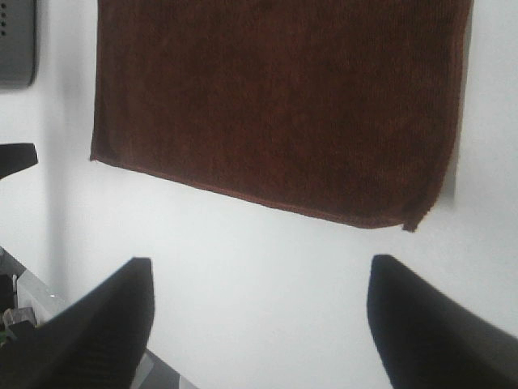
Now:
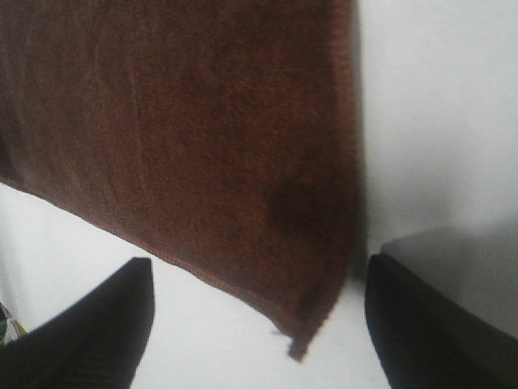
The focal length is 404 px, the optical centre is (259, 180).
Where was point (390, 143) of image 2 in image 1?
[496, 94]
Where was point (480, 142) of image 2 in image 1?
out of view
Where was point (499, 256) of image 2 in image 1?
out of view
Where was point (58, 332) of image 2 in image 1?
on the gripper
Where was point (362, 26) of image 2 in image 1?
[482, 19]
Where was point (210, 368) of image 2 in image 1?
[304, 295]
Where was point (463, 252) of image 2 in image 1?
out of view
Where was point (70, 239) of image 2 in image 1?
[167, 202]
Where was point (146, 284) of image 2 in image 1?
on the gripper
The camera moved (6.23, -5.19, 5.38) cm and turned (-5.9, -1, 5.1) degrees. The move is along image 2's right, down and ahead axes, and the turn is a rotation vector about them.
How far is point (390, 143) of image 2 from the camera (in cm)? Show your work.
Match in image 1: (496, 94)
Lens distortion: small
Without the rotation = (496, 94) rotated by (5.9, 1, -5.1) degrees = (502, 26)
Disparity in y = 26 - 143 = -117 px
Pixels from centre = 26 - 180 = -154 px
Depth = (focal length · move down - pixels from centre · move ahead) / disparity = (404 · (-5.19) - (-154) · 5.38) / (-117) = (-2096.76 - (-828.52)) / (-117) = -1268.24 / (-117) = 10.8 cm
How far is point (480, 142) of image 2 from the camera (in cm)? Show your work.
Match in image 1: out of view, so can't triangulate
Estimated depth ≈ 9.7 cm
